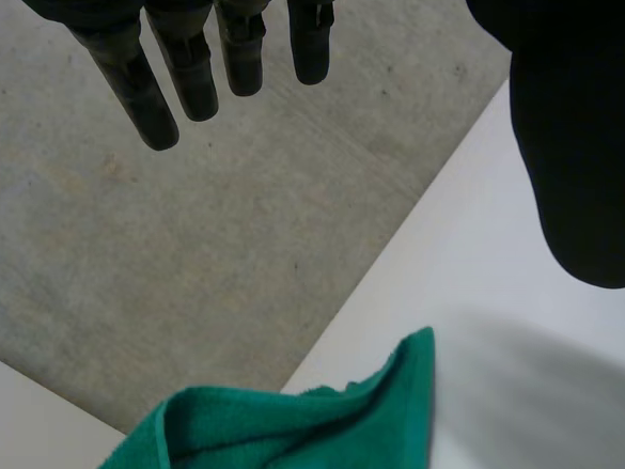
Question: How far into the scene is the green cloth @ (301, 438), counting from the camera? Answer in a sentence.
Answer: The distance between the lens and the green cloth @ (301, 438) is 31.8 cm.

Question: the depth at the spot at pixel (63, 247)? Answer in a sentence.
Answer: Along the camera's viewing axis, the spot at pixel (63, 247) is 61.9 cm out.

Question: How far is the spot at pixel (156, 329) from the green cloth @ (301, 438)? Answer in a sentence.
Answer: The segment joining the spot at pixel (156, 329) and the green cloth @ (301, 438) has a length of 40.0 cm.

